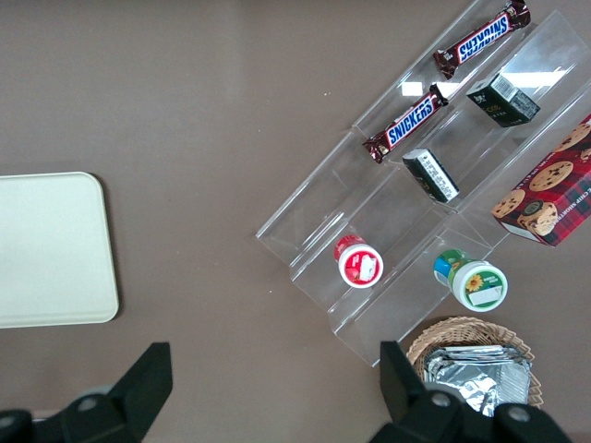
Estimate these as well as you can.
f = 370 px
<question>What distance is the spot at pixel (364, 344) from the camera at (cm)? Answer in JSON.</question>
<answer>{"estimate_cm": 56.5}</answer>
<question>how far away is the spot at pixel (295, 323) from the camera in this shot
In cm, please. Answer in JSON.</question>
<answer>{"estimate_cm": 62.4}</answer>
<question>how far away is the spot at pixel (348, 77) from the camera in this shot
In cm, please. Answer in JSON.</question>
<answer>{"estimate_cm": 56.2}</answer>
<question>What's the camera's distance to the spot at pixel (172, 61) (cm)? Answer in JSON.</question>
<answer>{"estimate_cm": 56.0}</answer>
